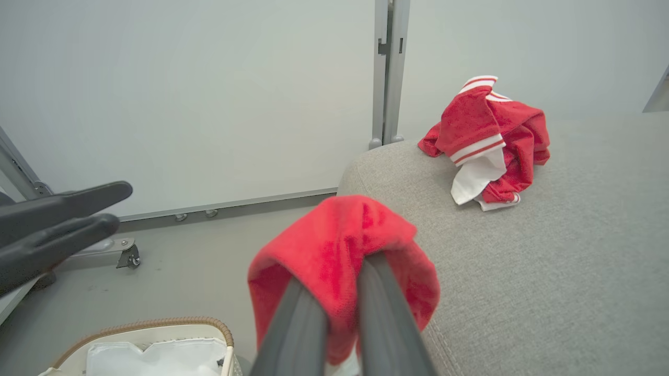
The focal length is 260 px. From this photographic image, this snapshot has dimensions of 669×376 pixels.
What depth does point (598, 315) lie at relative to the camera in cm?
18.8

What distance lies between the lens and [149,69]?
0.574 meters

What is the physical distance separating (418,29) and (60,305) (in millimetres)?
1134

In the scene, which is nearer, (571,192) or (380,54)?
(571,192)

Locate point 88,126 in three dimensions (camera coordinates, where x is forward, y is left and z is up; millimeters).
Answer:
(616, 613, 151)

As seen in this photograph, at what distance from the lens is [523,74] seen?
71.0 centimetres

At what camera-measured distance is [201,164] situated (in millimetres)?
720

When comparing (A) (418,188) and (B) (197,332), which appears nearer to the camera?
(A) (418,188)

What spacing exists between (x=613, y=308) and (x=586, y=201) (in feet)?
0.465

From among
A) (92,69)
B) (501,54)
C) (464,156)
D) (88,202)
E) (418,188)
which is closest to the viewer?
(88,202)

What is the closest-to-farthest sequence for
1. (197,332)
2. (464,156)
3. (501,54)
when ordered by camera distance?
(464,156) → (197,332) → (501,54)

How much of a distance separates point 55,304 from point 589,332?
1028 millimetres

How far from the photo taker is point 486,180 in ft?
0.944

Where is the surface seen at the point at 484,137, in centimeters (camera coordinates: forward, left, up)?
(26.1, -15.4, 5.1)

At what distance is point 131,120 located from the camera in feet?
2.056

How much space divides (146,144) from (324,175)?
49.1 centimetres

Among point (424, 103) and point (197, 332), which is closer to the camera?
point (197, 332)

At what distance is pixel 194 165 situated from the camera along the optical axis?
71.8cm

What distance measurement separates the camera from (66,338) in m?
0.546

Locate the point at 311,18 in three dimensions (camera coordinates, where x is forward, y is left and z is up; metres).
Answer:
(0.573, 0.050, 0.382)

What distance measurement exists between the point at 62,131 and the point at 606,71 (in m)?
1.528

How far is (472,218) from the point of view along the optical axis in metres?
0.289

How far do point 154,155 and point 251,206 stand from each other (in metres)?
0.333
